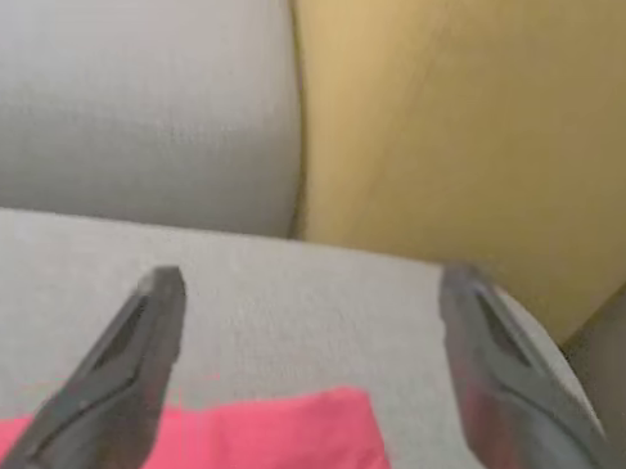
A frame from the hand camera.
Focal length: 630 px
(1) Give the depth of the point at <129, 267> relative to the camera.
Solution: About 36.3 cm from the camera.
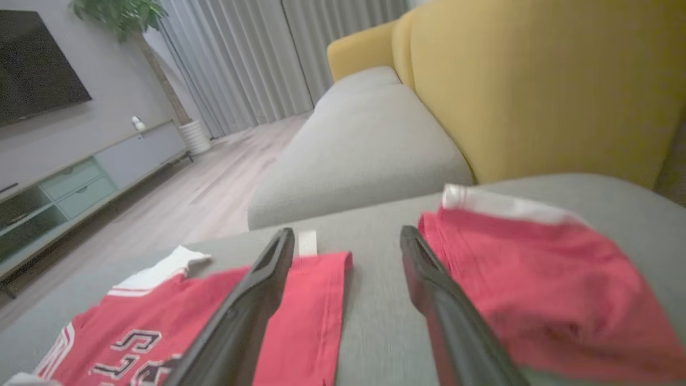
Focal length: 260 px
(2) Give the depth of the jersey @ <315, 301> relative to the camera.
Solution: About 25.7 cm from the camera.
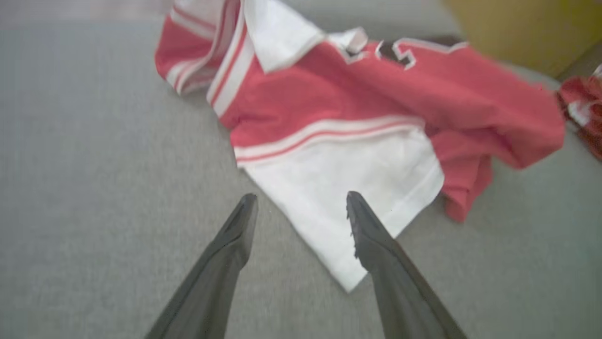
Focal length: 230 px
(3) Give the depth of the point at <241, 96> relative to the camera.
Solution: About 17.3 cm from the camera.
